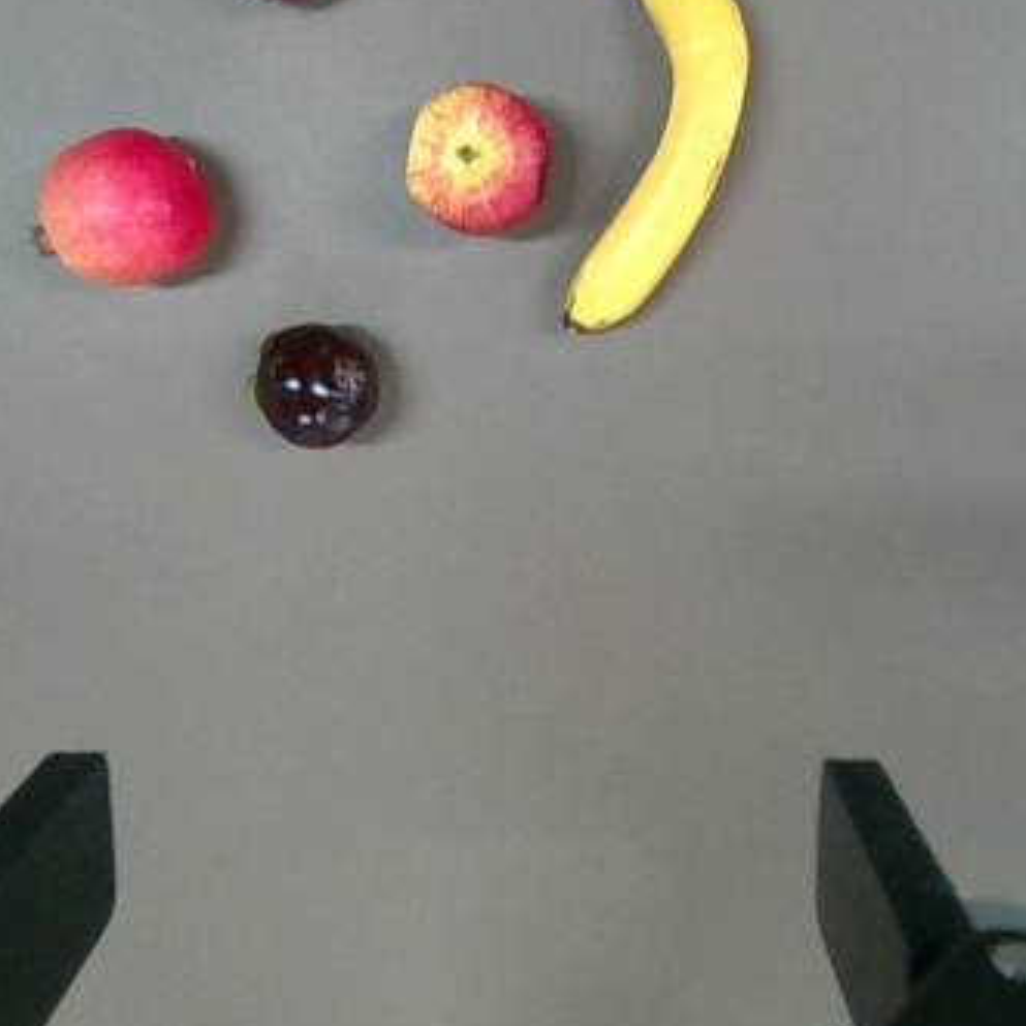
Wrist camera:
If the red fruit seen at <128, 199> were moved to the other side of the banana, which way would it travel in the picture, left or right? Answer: right
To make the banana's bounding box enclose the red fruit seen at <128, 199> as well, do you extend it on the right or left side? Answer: left
